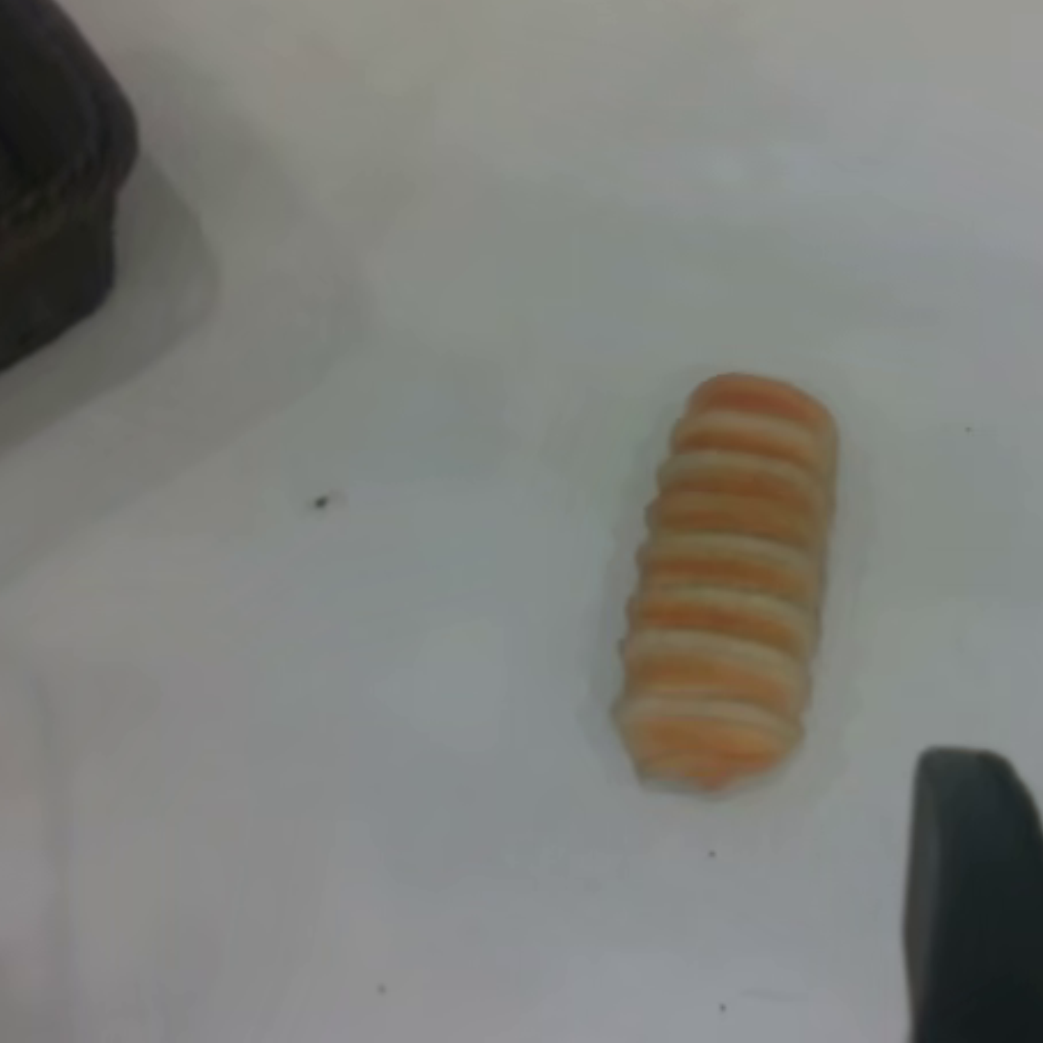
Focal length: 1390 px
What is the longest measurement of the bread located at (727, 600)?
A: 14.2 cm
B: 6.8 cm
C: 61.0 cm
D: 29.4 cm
A
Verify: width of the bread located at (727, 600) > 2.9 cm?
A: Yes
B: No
A
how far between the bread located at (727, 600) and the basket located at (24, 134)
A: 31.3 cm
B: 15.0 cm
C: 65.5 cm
A
